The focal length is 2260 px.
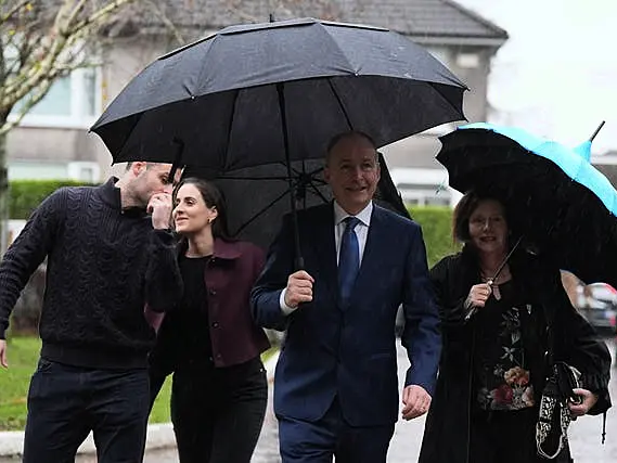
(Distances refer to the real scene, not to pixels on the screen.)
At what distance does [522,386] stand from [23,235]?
2295mm

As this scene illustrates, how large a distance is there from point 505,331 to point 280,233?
107 centimetres

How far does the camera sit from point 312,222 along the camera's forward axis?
31.9 feet

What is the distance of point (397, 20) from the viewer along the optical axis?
5390 cm

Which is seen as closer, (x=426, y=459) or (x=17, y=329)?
(x=426, y=459)

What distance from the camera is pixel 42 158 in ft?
192

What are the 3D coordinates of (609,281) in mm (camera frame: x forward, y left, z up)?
(10237, -1367, -226)

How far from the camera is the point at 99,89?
54981 mm

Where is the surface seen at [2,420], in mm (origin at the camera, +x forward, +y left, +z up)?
(20212, 2736, -1688)

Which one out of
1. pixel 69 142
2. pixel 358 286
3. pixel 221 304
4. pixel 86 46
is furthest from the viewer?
pixel 69 142

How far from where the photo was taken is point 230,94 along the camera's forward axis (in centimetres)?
1106

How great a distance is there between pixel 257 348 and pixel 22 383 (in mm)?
13874

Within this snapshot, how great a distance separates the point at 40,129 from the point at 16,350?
1088 inches

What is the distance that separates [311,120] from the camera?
36.6 feet

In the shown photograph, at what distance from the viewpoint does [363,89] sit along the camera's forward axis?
11.0 m

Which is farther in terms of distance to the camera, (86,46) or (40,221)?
(86,46)

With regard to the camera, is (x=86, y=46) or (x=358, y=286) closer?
(x=358, y=286)

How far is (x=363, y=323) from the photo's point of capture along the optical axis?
930cm

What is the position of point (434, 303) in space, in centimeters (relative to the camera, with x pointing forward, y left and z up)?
(954, -53, -30)

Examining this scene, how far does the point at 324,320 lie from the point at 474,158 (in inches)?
53.7

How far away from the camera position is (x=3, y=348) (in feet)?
31.6

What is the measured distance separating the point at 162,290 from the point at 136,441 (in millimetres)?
691

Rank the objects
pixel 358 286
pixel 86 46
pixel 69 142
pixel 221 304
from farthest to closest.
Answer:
pixel 69 142 → pixel 86 46 → pixel 221 304 → pixel 358 286
